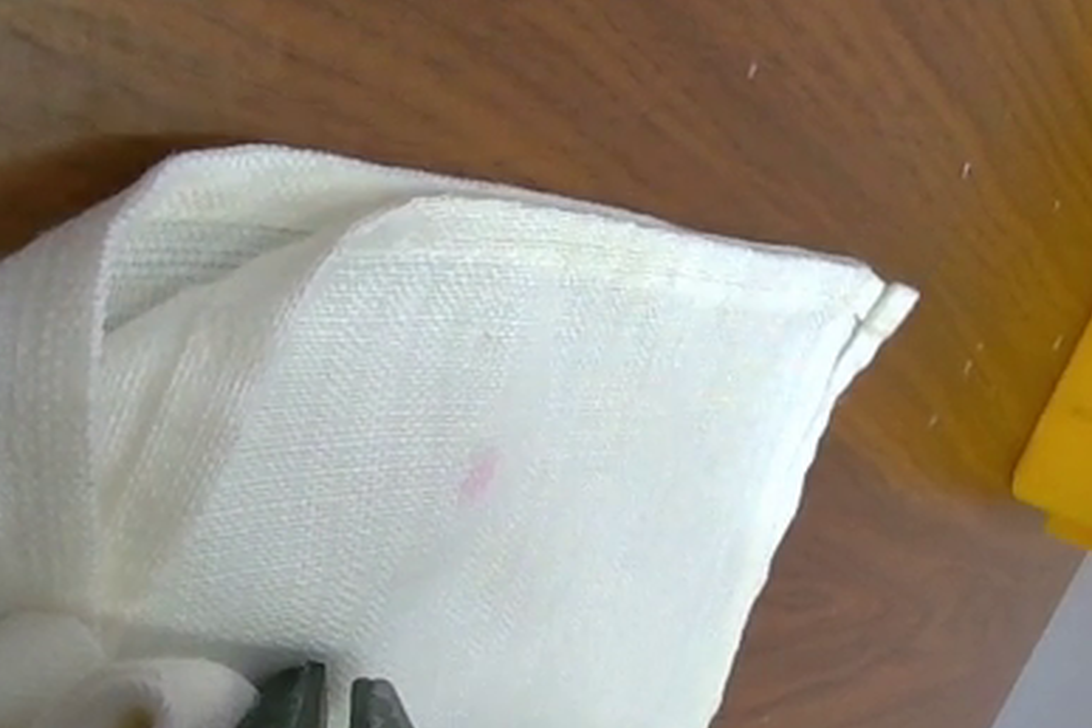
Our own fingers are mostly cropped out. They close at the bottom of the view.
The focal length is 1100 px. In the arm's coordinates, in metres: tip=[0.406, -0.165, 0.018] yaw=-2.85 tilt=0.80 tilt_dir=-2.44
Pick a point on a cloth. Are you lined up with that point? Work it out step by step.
Cloth: pixel (464, 441)
Spot straight below the gripper: (305, 673)
Offset right in the image ≈ 0.024 m
Offset up in the image ≈ 0.030 m
Image right, in the arm's axes = (cos(yaw), sin(yaw)) = (cos(-2.85), sin(-2.85)) = (-0.958, -0.287)
Image up, in the arm's axes = (-sin(yaw), cos(yaw)) = (0.287, -0.958)
Move = offset right × image right + offset up × image up = 0.024 × (-0.958, -0.287) + 0.030 × (0.287, -0.958) = (-0.014, -0.036) m
Goal = tip + move = (0.406, -0.165) + (-0.014, -0.036) = (0.392, -0.201) m
Distance to move = √((-0.014)² + (-0.036)²) = 0.039 m
Lined up (within 0.02 m)? 0.039 ≥ 0.02, so no
